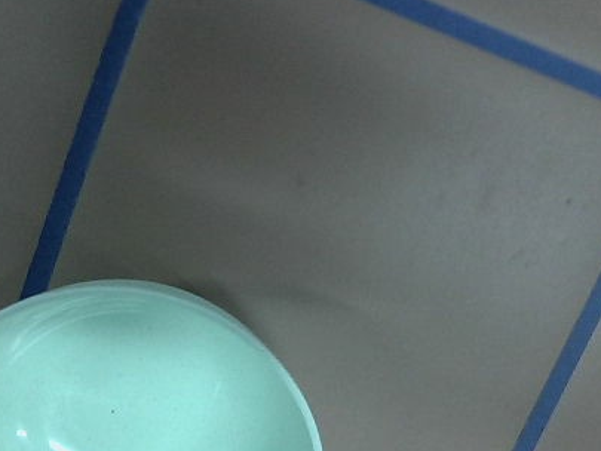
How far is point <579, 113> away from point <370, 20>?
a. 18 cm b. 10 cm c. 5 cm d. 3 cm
b

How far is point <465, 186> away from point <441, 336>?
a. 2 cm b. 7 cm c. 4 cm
b

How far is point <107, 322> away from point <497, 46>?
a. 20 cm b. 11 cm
a

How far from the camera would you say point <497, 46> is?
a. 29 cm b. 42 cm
a

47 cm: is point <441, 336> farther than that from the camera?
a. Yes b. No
b

